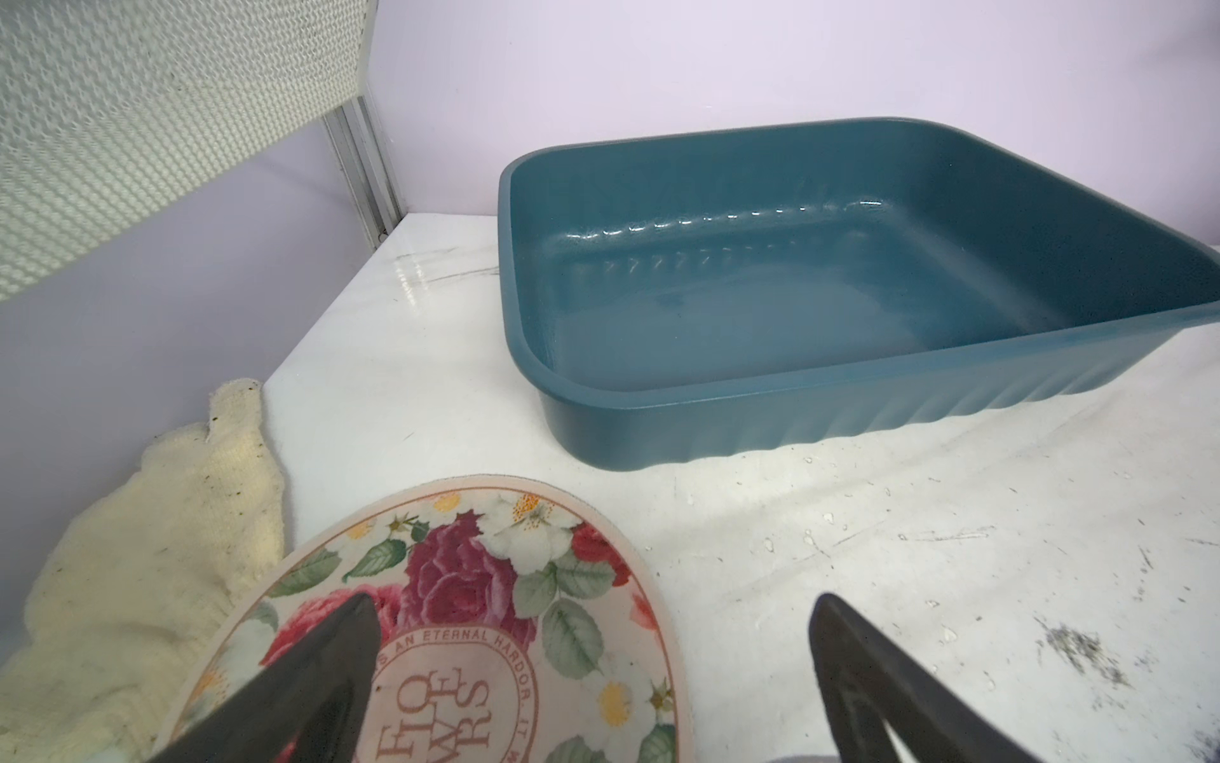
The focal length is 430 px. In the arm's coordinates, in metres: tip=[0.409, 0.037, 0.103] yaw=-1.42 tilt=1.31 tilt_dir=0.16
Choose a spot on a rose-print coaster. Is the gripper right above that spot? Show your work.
Rose-print coaster: at (501, 582)
Going straight down, the gripper lands at: (611, 713)
Error right in the picture ≈ -0.045 m
Error up in the picture ≈ 0.041 m
Picture right, in the arm's axes = (cos(yaw), sin(yaw)) = (cos(-1.42), sin(-1.42)) = (0.150, -0.989)
Picture up, in the arm's axes = (-sin(yaw), cos(yaw)) = (0.989, 0.150)
Move = error right · picture right + error up · picture up = -0.045 · (0.150, -0.989) + 0.041 · (0.989, 0.150) = (0.034, 0.051) m
Target = tip + move = (0.409, 0.037) + (0.034, 0.051) = (0.443, 0.088) m
Distance to move = √(0.034² + 0.051²) = 0.061 m
Lined up (within 0.02 m)? 0.061 ≥ 0.02, so no
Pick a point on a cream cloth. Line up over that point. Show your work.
Cream cloth: at (133, 561)
Going straight down, the gripper lands at: (611, 713)
Error right in the picture ≈ -0.203 m
Error up in the picture ≈ 0.048 m
Picture right, in the arm's axes = (cos(yaw), sin(yaw)) = (cos(-1.42), sin(-1.42)) = (0.150, -0.989)
Picture up, in the arm's axes = (-sin(yaw), cos(yaw)) = (0.989, 0.150)
Move = error right · picture right + error up · picture up = -0.203 · (0.150, -0.989) + 0.048 · (0.989, 0.150) = (0.017, 0.208) m
Target = tip + move = (0.409, 0.037) + (0.017, 0.208) = (0.426, 0.245) m
Distance to move = √(0.017² + 0.208²) = 0.209 m
Already lined up (within 0.02 m)? 0.209 ≥ 0.02, so no
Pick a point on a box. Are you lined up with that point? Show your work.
Box: at (791, 395)
Going straight down, the gripper lands at: (611, 713)
Error right in the picture ≈ 0.075 m
Error up in the picture ≈ 0.086 m
Picture right, in the arm's axes = (cos(yaw), sin(yaw)) = (cos(-1.42), sin(-1.42)) = (0.150, -0.989)
Picture up, in the arm's axes = (-sin(yaw), cos(yaw)) = (0.989, 0.150)
Move = error right · picture right + error up · picture up = 0.075 · (0.150, -0.989) + 0.086 · (0.989, 0.150) = (0.096, -0.061) m
Target = tip + move = (0.409, 0.037) + (0.096, -0.061) = (0.505, -0.024) m
Distance to move = √(0.096² + (-0.061)²) = 0.114 m
Lined up (within 0.02 m)? 0.114 ≥ 0.02, so no
